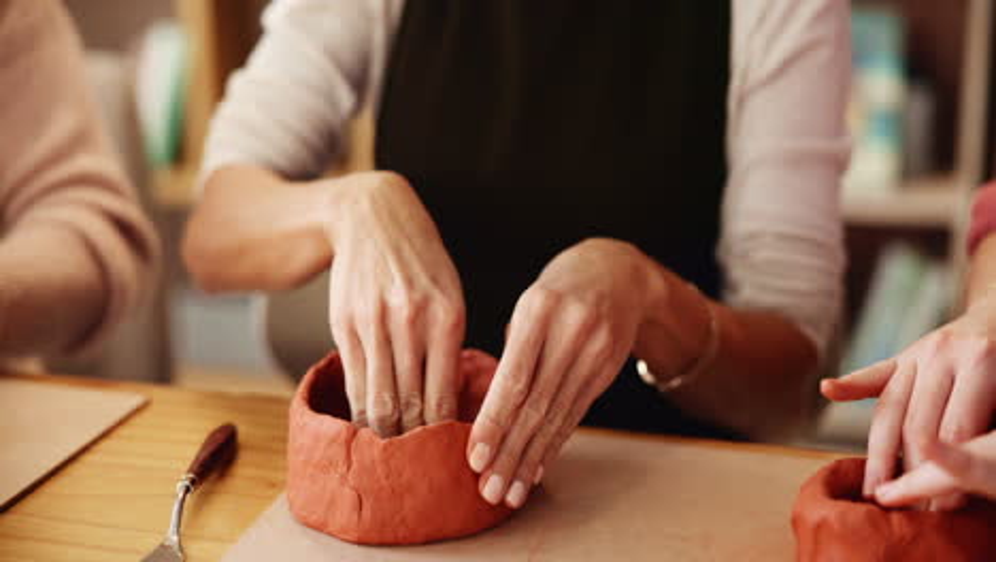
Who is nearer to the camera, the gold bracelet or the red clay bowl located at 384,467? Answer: the red clay bowl
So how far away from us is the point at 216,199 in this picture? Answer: about 108.7 centimeters
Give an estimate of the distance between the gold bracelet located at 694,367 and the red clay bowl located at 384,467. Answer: about 28.2 centimeters
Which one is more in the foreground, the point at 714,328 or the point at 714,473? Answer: the point at 714,473
